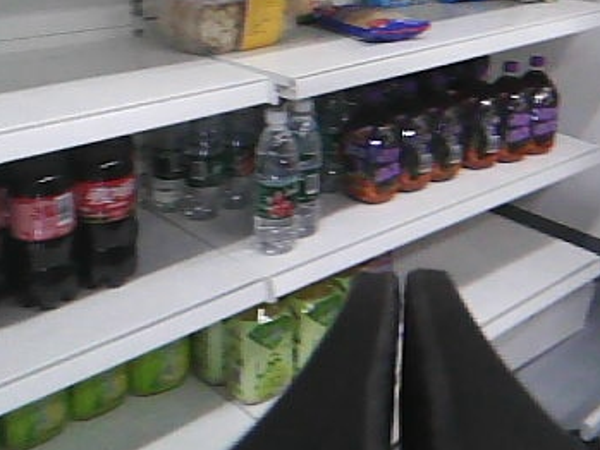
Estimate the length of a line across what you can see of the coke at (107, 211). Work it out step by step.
Actual size ≈ 7.2 cm
Endpoints: (78, 213), (135, 211)
Size in the image = sqrt((135 - 78)^2 + (213 - 211)^2) = 57 px
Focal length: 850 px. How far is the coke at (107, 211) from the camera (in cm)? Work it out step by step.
Distance = focal length * actual size / size in the image = 850 * 7.2 / 57 = 107.4 cm
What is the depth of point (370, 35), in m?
1.324
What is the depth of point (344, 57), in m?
1.243
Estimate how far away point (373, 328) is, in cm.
9.7
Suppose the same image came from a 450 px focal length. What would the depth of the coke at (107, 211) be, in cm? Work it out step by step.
Distance = focal length * actual size / size in the image = 450 * 7.2 / 57 = 56.8 cm
